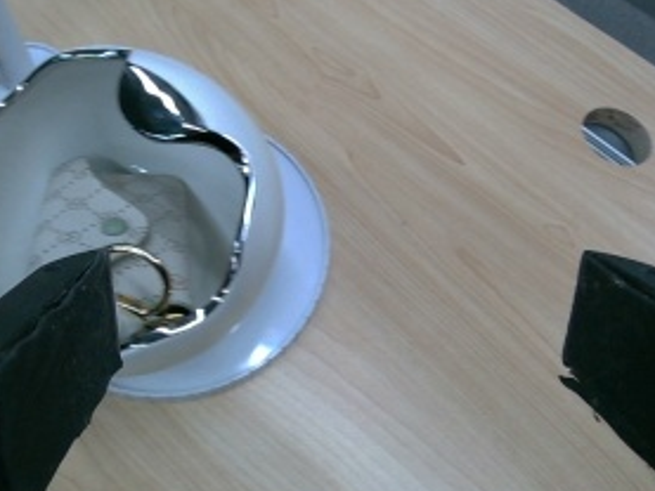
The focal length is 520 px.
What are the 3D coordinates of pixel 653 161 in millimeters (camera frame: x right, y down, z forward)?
(223, -58, 365)

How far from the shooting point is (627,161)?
1.191 ft

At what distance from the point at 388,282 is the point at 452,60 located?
18.4cm

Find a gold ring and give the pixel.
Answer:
(161,267)

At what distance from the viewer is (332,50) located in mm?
363

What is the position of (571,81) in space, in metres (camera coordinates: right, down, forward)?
(0.178, -0.121, 0.385)

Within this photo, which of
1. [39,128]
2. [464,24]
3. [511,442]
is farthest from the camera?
[464,24]

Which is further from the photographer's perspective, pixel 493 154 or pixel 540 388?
pixel 493 154

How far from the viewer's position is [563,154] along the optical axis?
355 millimetres

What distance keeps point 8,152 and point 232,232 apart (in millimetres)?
106

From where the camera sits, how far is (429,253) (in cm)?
30.8

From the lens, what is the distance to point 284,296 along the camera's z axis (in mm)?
268

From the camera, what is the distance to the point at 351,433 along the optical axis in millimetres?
259

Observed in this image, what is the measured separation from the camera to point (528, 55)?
0.39 metres

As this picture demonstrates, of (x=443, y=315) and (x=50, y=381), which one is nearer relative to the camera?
(x=50, y=381)

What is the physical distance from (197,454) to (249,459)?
0.98 inches

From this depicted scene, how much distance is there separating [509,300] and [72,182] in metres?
0.24

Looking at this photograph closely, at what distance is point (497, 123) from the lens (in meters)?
0.36
